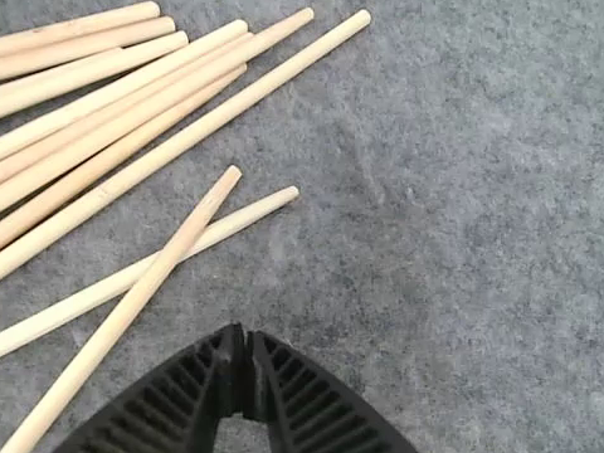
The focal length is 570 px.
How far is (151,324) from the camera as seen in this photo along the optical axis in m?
0.152

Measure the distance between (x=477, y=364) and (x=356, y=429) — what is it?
0.326ft

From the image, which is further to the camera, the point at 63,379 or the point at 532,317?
the point at 532,317

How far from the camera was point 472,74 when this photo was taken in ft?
0.721

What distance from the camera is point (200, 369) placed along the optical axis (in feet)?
0.379

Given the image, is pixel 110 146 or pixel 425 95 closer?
pixel 110 146

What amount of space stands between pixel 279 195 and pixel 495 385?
0.090 m

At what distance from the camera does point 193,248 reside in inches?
6.36

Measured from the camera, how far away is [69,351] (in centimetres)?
14.2

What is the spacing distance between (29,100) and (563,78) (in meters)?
0.196

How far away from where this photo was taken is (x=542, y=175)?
21.6 cm

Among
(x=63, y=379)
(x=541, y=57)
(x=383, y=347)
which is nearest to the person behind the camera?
(x=63, y=379)

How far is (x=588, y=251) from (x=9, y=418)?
0.194 meters

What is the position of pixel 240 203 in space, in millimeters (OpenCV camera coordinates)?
(-18, -7, 172)

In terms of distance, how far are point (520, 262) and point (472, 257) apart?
1.9cm

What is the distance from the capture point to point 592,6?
254mm

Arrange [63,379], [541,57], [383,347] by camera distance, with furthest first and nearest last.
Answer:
1. [541,57]
2. [383,347]
3. [63,379]

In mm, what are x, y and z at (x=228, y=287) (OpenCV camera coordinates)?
(-21, 18, 162)

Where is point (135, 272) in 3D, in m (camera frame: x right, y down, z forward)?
(-0.045, 0.012, 0.152)

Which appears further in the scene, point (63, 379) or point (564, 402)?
point (564, 402)

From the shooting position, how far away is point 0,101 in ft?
0.496

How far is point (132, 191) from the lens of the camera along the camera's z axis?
16.1 centimetres

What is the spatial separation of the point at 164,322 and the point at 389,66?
121mm
